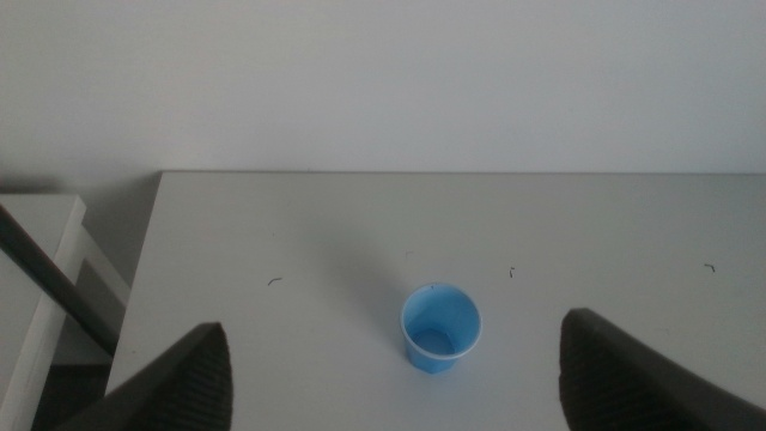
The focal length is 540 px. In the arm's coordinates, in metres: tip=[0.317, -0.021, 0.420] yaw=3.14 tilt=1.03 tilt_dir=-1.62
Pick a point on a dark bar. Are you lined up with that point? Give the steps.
Dark bar: pixel (19, 247)
Spot straight below the gripper: below the picture
Error right in the picture: about -0.251 m
Error up in the picture: about 0.178 m
Picture right, in the arm's axes = (cos(yaw), sin(yaw)) = (cos(3.14), sin(3.14)) = (-1.000, 0.002)
Picture up, in the arm's axes = (-sin(yaw), cos(yaw)) = (-0.002, -1.000)
Move = error right * picture right + error up * picture up = -0.251 * (-1.000, 0.002) + 0.178 * (-0.002, -1.000) = (0.251, -0.179) m
New position = tip + move = (0.317, -0.021) + (0.251, -0.179) = (0.568, -0.200) m
Length of the move = sqrt(0.251^2 + (-0.179)^2) = 0.308 m
Lined up (within 0.02 m)? 0.308 >= 0.02, so no
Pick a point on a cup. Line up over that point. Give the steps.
Cup: pixel (439, 322)
Spot straight below the gripper: below the picture
Error right in the picture: about 0.067 m
Error up in the picture: about 0.184 m
Picture right, in the arm's axes = (cos(yaw), sin(yaw)) = (cos(3.14), sin(3.14)) = (-1.000, 0.002)
Picture up, in the arm's axes = (-sin(yaw), cos(yaw)) = (-0.002, -1.000)
Move = error right * picture right + error up * picture up = 0.067 * (-1.000, 0.002) + 0.184 * (-0.002, -1.000) = (-0.067, -0.184) m
New position = tip + move = (0.317, -0.021) + (-0.067, -0.184) = (0.250, -0.205) m
Length of the move = sqrt((-0.067)^2 + (-0.184)^2) = 0.196 m
Lined up before the move (within 0.02 m)? 0.196 >= 0.02, so no
